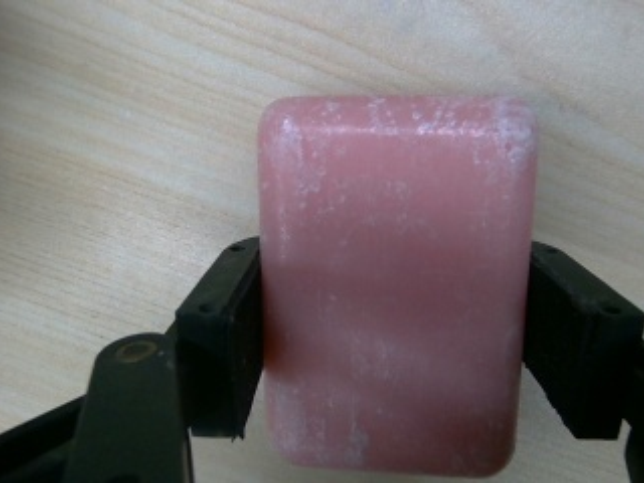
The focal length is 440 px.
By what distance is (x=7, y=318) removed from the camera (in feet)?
0.44

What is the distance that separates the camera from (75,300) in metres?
0.13

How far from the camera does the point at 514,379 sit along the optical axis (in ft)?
0.26

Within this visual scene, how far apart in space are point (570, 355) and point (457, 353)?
1.9cm

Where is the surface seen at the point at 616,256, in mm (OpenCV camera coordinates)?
(73, 4, 102)

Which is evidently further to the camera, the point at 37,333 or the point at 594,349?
the point at 37,333

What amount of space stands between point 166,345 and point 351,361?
3.3 cm

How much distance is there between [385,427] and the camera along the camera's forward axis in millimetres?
83

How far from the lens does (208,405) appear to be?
2.95 inches

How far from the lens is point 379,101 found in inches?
2.95

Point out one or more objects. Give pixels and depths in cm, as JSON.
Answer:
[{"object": "pink soap", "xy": [399, 282], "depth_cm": 7.8}]

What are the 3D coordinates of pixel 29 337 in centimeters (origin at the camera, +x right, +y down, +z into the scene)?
(-8.6, 2.8, 13.4)

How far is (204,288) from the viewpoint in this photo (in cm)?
7.8

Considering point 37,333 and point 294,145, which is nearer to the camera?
point 294,145

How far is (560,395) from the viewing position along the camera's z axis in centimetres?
7.4

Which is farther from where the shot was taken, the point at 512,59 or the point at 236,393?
the point at 512,59

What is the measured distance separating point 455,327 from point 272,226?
3.8cm
